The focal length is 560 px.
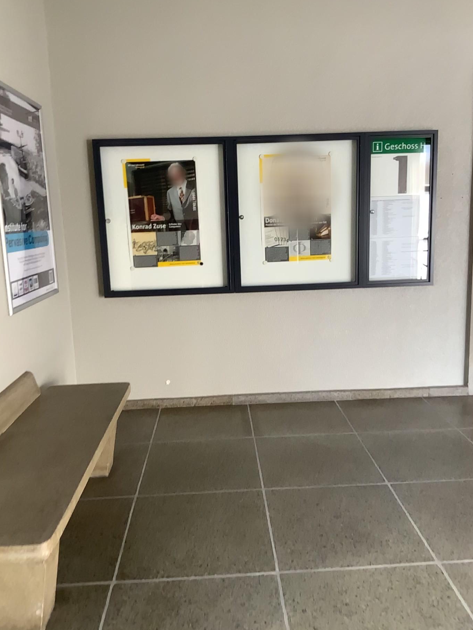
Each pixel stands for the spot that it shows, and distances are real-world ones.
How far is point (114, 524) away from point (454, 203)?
321 cm

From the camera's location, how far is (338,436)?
11.9 feet

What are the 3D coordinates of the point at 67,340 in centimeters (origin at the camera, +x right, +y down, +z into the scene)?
(-121, 18, 400)

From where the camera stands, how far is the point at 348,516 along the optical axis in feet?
8.81

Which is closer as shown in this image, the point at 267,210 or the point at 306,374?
the point at 267,210

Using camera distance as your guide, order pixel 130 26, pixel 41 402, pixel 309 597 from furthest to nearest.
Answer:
pixel 130 26 → pixel 41 402 → pixel 309 597

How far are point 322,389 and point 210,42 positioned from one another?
2679mm

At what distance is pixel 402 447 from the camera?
3.43m

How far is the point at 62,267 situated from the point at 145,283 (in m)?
0.60

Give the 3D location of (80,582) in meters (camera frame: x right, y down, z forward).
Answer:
(-0.63, 1.09, 2.28)

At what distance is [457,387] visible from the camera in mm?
4373

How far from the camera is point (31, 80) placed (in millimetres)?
3481

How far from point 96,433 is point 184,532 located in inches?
24.3

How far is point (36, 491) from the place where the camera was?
2109mm

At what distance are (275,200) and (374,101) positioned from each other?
3.25 ft

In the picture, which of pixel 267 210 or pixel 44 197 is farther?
pixel 267 210

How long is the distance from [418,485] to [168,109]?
9.65 ft

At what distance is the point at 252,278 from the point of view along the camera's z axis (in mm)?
4161

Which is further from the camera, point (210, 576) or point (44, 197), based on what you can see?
point (44, 197)

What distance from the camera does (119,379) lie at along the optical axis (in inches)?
166

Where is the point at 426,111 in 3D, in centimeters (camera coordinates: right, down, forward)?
(137, -147, 399)

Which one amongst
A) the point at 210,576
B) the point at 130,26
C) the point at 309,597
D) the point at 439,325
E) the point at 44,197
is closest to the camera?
the point at 309,597

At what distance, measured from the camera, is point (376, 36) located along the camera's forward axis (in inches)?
153
